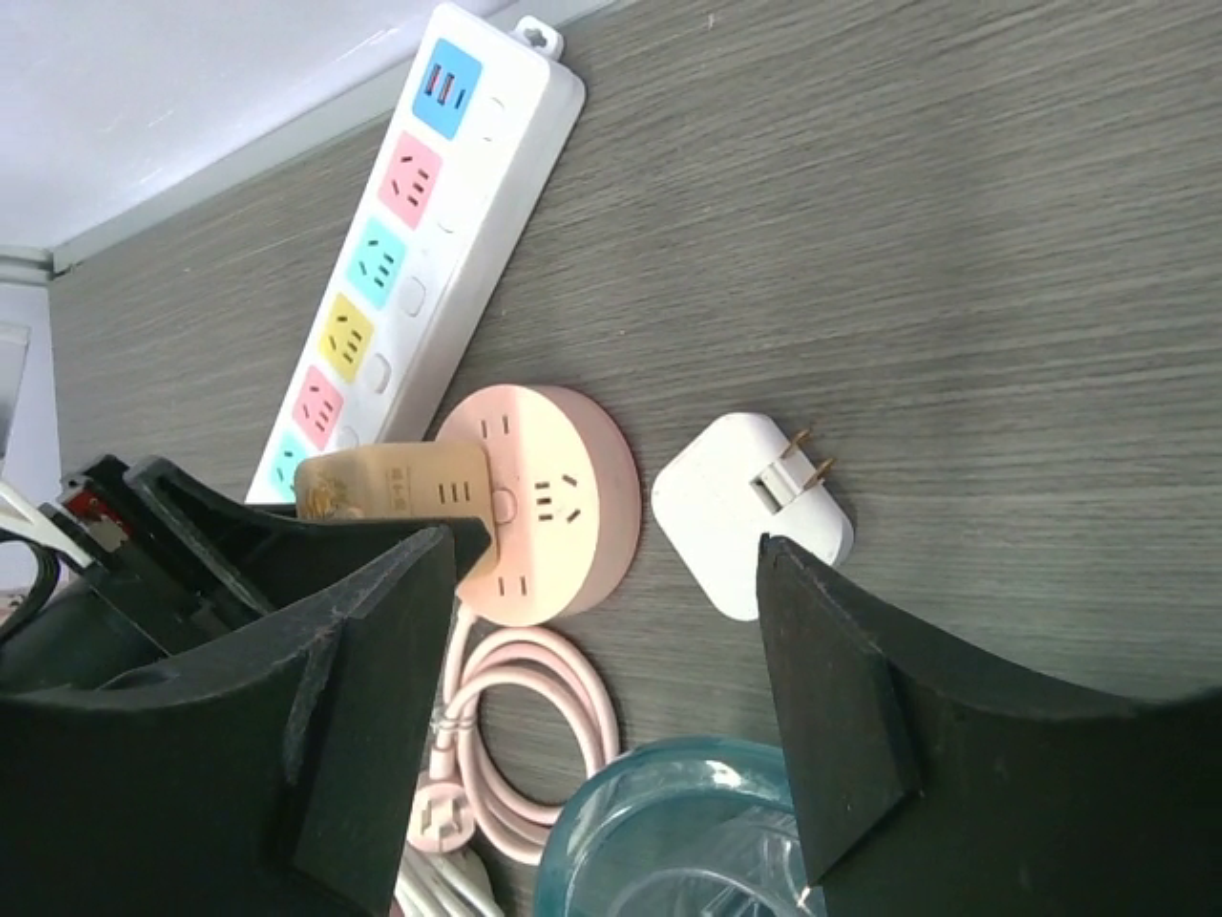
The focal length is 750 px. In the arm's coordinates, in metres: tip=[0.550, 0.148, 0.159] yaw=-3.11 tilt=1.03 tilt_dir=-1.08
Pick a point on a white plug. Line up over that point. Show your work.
White plug: at (745, 482)
Spot straight below the gripper: (819, 514)
Gap right in the picture ≈ -0.026 m
Gap up in the picture ≈ 0.011 m
Picture right, in the arm's axes = (cos(yaw), sin(yaw)) = (cos(-3.11), sin(-3.11)) = (-1.000, -0.032)
Picture up, in the arm's axes = (-sin(yaw), cos(yaw)) = (0.032, -1.000)
Move = gap right · picture right + gap up · picture up = -0.026 · (-1.000, -0.032) + 0.011 · (0.032, -1.000) = (0.026, -0.010) m
New position = tip + move = (0.550, 0.148) + (0.026, -0.010) = (0.576, 0.138) m
Distance to move = √(0.026² + (-0.010)²) = 0.028 m
Lined up before the move (within 0.02 m)? 0.028 ≥ 0.02, so no
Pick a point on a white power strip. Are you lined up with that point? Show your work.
White power strip: at (489, 106)
Spot straight below the gripper: (819, 514)
Gap right in the picture ≈ -0.130 m
Gap up in the picture ≈ 0.162 m
Picture right, in the arm's axes = (cos(yaw), sin(yaw)) = (cos(-3.11), sin(-3.11)) = (-1.000, -0.032)
Picture up, in the arm's axes = (-sin(yaw), cos(yaw)) = (0.032, -1.000)
Move = gap right · picture right + gap up · picture up = -0.130 · (-1.000, -0.032) + 0.162 · (0.032, -1.000) = (0.135, -0.158) m
New position = tip + move = (0.550, 0.148) + (0.135, -0.158) = (0.685, -0.010) m
Distance to move = √(0.135² + (-0.158)²) = 0.208 m
Lined up (within 0.02 m)? 0.208 ≥ 0.02, so no
